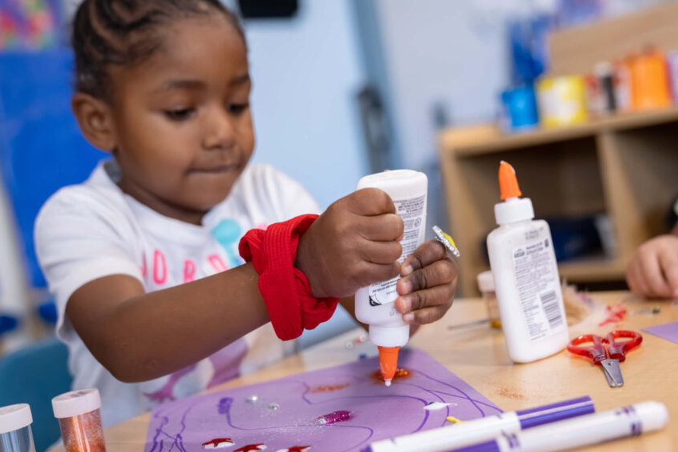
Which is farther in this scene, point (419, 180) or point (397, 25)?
point (397, 25)

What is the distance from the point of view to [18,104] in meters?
2.39

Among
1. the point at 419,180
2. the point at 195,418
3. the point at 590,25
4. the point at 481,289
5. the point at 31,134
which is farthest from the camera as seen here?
the point at 31,134

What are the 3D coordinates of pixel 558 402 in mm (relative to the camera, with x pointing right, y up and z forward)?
(149, -120, 475)

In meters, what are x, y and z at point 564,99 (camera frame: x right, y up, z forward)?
(0.55, 0.31, 1.72)

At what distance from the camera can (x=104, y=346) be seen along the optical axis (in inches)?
26.9

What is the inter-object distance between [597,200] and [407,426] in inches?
62.1

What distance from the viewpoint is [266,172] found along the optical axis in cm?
110

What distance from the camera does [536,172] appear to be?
1925 mm

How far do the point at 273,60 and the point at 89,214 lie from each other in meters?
2.17

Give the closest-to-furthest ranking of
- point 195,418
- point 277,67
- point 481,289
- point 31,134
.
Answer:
point 195,418 → point 481,289 → point 31,134 → point 277,67

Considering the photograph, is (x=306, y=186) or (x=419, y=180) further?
(x=306, y=186)

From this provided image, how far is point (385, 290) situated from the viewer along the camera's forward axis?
1.85ft

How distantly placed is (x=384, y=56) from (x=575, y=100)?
4.81 feet

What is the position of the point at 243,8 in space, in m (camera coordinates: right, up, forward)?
(-0.38, 0.86, 2.84)

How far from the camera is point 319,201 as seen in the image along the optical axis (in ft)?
9.71

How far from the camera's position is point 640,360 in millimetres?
584

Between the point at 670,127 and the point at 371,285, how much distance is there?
1347 mm

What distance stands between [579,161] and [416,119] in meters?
1.18

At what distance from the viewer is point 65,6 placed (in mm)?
2620

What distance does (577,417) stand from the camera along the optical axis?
46cm

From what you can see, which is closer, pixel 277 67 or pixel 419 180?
pixel 419 180

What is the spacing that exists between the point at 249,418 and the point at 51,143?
2.05 meters
